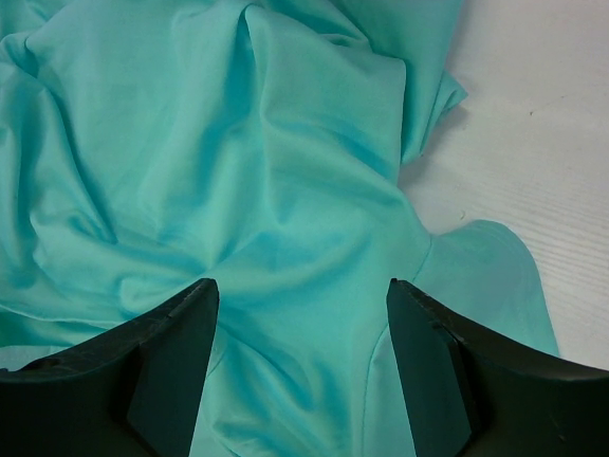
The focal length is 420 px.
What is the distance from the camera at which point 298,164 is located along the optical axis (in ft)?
0.771

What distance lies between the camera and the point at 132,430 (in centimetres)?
7.9

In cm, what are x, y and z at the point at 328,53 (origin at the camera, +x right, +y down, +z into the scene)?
(1.2, -8.8, 20.9)

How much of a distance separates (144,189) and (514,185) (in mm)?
230

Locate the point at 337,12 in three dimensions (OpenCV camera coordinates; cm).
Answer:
(1.9, -12.5, 23.9)

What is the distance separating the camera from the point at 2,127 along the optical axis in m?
0.269

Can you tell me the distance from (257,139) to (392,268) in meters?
0.109

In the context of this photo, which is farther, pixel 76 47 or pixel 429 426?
pixel 76 47

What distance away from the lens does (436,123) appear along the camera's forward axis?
244mm

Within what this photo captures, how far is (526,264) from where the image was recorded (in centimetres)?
22.4

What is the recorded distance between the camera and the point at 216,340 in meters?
0.242

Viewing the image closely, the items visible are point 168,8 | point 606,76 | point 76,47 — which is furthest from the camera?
point 76,47

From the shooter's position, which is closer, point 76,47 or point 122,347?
point 122,347

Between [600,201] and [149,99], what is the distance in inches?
10.71

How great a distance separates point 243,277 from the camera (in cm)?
25.3

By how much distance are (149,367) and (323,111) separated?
0.547 feet

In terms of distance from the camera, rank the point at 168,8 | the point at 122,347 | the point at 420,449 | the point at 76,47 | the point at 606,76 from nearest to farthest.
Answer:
the point at 122,347 → the point at 420,449 → the point at 606,76 → the point at 168,8 → the point at 76,47

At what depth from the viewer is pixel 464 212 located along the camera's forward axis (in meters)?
0.240

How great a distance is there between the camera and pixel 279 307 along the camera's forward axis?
0.255m

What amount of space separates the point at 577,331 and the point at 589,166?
0.293ft

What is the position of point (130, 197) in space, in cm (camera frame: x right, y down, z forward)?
(-12.0, -2.2, 28.6)

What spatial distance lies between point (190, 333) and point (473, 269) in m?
0.156
